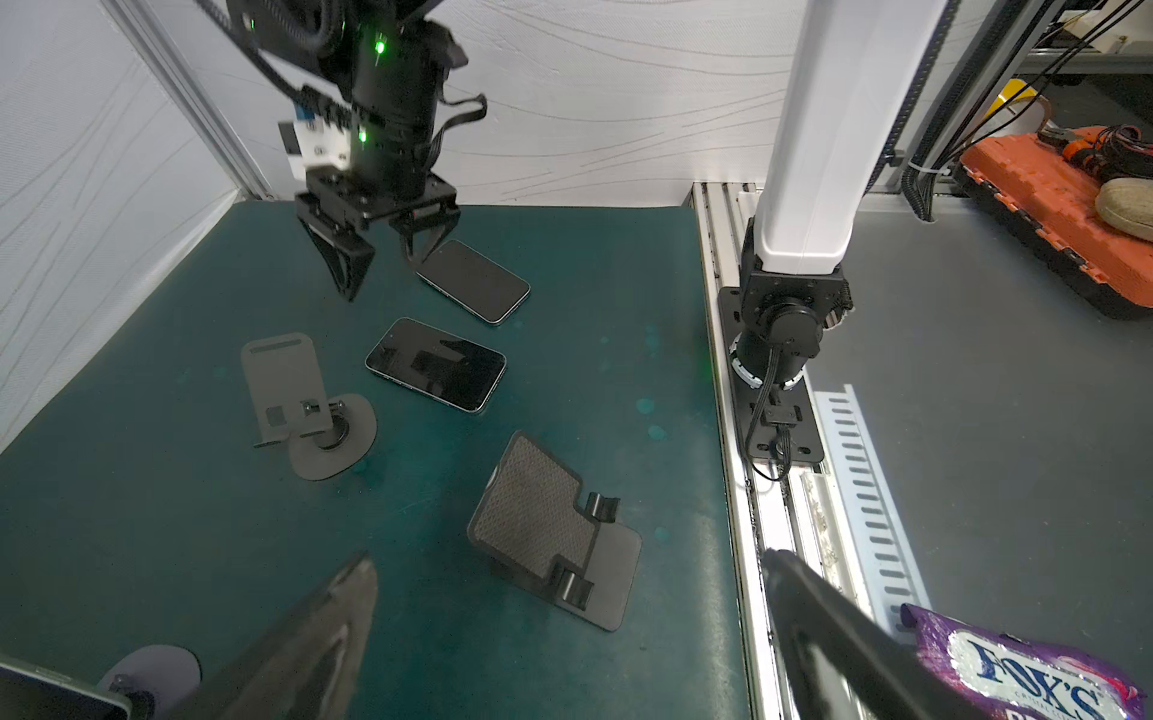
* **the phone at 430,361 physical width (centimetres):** 7
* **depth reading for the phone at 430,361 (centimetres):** 44
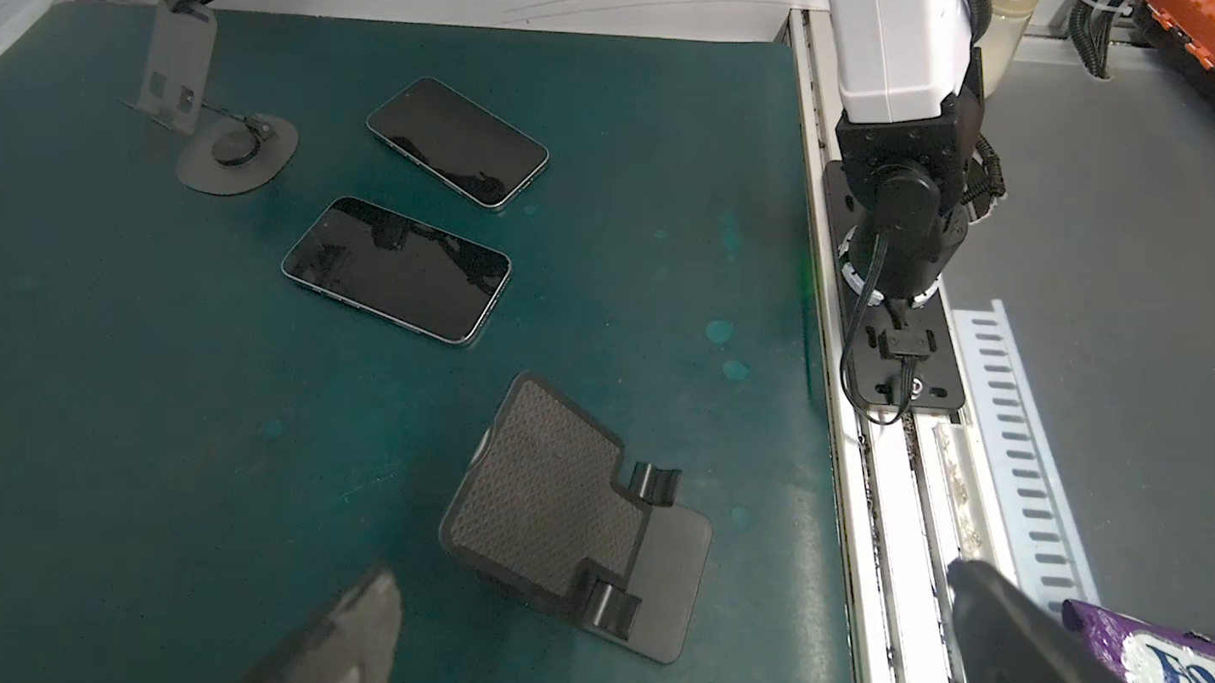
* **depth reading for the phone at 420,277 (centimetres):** 39
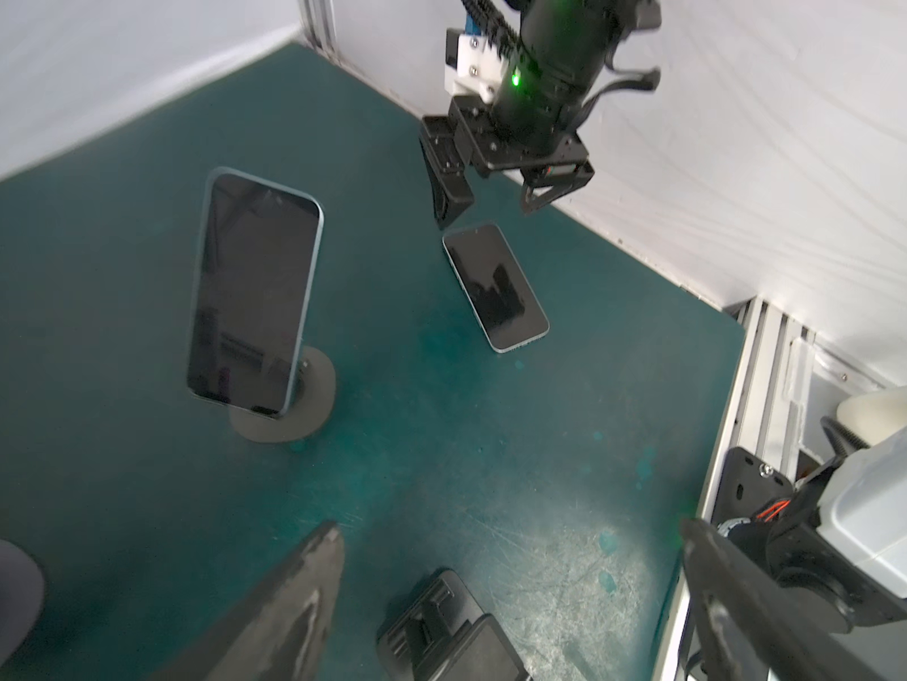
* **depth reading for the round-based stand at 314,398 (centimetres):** 33
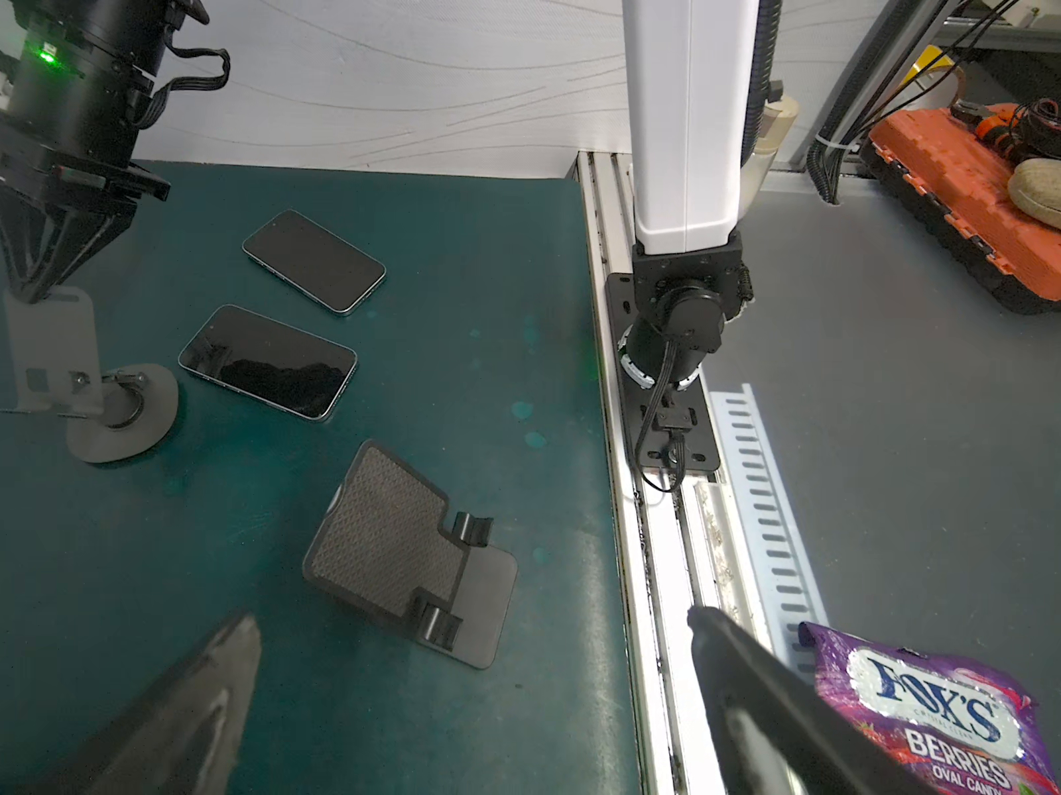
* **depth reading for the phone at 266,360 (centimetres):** 39
